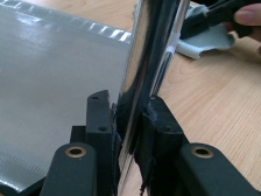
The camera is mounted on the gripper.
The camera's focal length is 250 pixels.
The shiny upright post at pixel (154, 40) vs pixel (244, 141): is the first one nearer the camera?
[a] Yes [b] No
a
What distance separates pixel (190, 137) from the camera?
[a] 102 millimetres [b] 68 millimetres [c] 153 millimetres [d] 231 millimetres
d
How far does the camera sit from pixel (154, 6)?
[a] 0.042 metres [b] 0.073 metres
b
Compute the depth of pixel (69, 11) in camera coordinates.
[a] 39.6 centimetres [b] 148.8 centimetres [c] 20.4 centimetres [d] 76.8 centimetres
a
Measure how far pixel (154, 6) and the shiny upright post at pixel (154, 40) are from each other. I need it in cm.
1.0 centimetres
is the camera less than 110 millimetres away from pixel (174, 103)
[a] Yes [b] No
b
